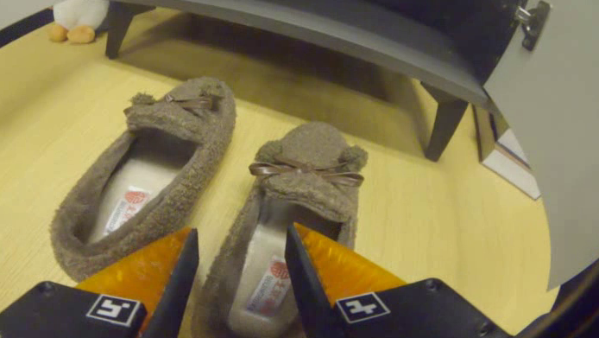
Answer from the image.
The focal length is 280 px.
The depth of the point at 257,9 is 0.25 m.
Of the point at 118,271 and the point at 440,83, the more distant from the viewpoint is the point at 440,83.
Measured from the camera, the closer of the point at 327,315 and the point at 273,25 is the point at 327,315.
